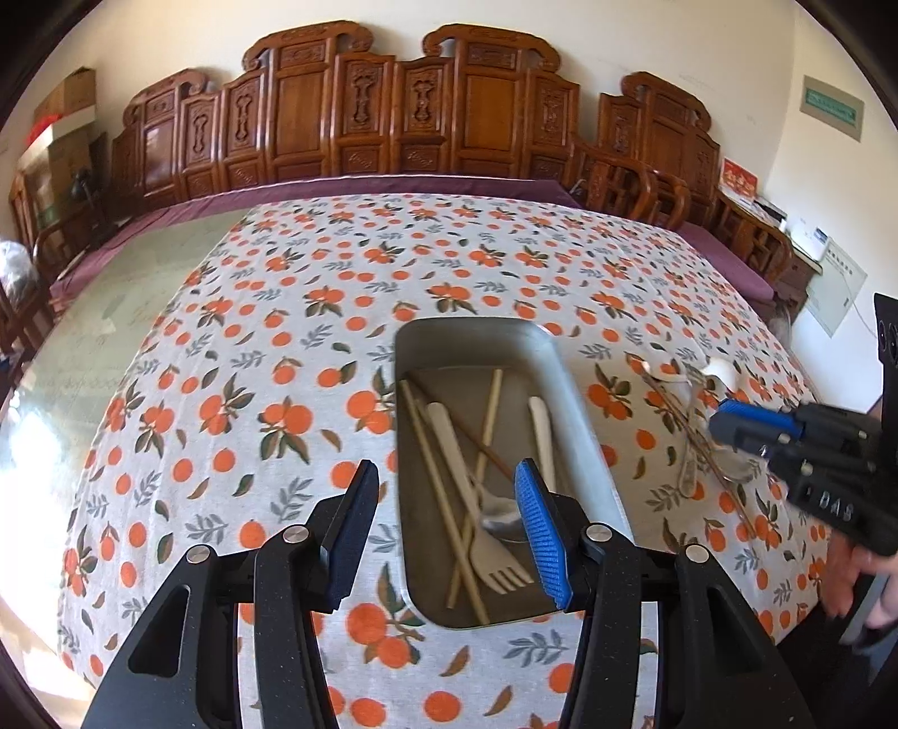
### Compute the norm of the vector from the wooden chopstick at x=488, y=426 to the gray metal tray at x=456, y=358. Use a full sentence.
The segment joining the wooden chopstick at x=488, y=426 and the gray metal tray at x=456, y=358 has a length of 6.6 centimetres.

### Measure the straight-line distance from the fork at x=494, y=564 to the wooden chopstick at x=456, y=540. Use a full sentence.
Going straight from the fork at x=494, y=564 to the wooden chopstick at x=456, y=540 covers 2.9 centimetres.

